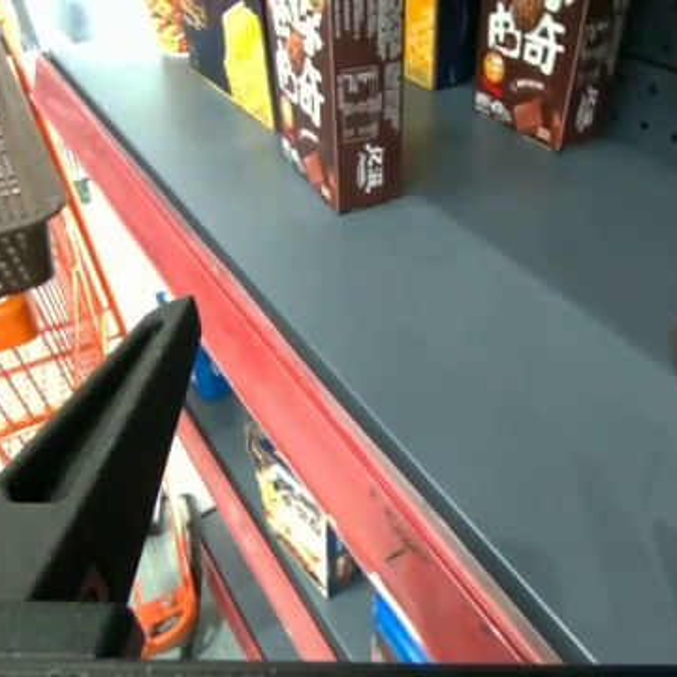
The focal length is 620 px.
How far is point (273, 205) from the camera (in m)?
0.375
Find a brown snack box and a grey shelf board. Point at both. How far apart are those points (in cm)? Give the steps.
Brown snack box: pixel (550, 40), depth ≈ 39.0 cm
Grey shelf board: pixel (474, 301), depth ≈ 31.5 cm
Difference across the image ≈ 18.0 cm
Depth difference = 39.0 − 31.5 = 7.5 cm
Straight-line distance = √(difference across the image² + depth difference²) = √(18.0² + 7.5²) = 19.5 cm
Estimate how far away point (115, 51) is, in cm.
56.1
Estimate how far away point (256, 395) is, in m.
0.322
